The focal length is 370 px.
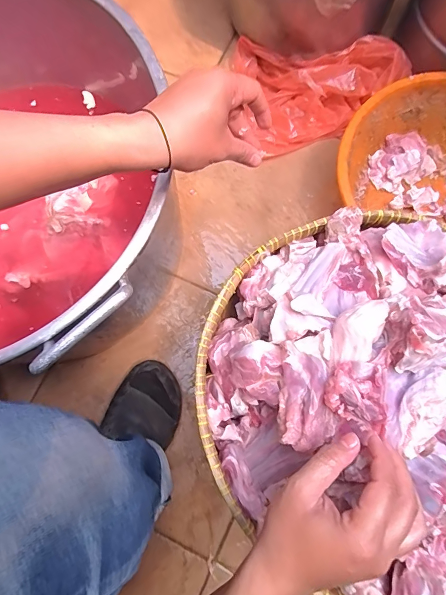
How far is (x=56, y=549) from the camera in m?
0.177

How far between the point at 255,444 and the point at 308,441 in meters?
0.093

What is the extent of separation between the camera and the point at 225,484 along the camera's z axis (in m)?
0.391

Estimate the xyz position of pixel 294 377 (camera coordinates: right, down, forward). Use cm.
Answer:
(6.8, 7.6, 35.3)

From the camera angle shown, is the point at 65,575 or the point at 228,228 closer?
the point at 65,575

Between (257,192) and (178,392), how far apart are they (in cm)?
40.8

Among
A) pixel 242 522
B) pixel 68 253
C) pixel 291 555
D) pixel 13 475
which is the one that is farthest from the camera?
pixel 68 253

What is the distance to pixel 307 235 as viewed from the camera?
463 mm

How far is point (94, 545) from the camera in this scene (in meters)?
0.200

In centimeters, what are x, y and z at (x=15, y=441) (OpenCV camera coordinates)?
(-10.4, 7.2, 18.5)

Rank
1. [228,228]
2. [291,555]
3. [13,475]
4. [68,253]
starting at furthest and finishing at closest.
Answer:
[228,228] > [68,253] > [291,555] > [13,475]

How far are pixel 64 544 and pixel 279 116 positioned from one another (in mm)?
742

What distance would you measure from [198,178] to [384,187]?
0.358 m

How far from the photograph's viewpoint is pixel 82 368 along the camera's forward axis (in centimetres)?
64.6

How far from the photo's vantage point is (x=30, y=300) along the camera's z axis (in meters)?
0.612

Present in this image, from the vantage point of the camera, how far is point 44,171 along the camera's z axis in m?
0.263

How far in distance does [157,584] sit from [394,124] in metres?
0.892

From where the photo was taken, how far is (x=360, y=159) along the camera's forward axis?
71.0 centimetres

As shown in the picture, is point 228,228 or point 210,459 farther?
point 228,228

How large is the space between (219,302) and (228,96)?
0.218 metres

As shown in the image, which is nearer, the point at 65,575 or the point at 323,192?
the point at 65,575

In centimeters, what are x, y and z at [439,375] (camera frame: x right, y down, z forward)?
(19.0, 6.8, 32.4)

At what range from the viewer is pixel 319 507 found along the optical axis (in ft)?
0.880
